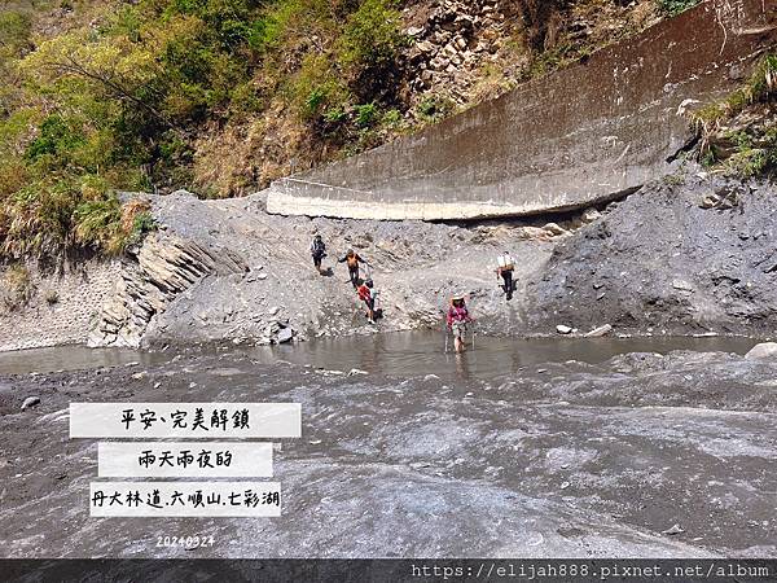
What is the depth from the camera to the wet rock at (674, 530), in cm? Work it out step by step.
Opposite edges: (662, 534), (679, 524)
Physical size across the line of sight ≈ 13.7 cm
Apparent size = √((679 − 662)² + (534 − 524)²) = 20 px
Focal length ≈ 580 px
Distance = focal length × physical size / apparent size = 580 × 13.7 / 20 = 397.3 cm
